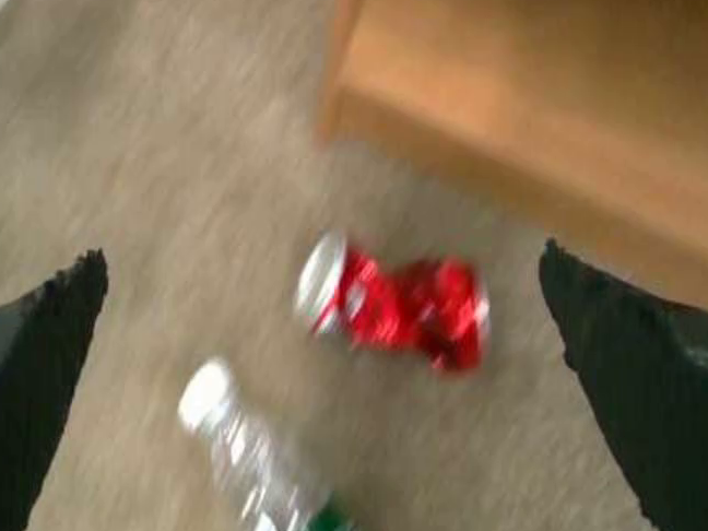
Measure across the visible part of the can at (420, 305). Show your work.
True size ≈ 14.3 cm
Endpoints: (302, 270), (488, 326)
Size in the image = √((488 − 302)² + (326 − 270)²) = 194 px
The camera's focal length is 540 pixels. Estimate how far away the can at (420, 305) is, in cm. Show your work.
Depth = focal length × true size ÷ size in the image = 540 × 14.3 ÷ 194 = 39.8 cm
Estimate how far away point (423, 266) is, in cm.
40.5
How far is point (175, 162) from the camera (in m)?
0.422
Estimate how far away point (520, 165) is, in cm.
38.0
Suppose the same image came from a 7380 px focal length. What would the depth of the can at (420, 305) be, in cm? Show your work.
Depth = focal length × true size ÷ size in the image = 7380 × 14.3 ÷ 194 = 544.0 cm
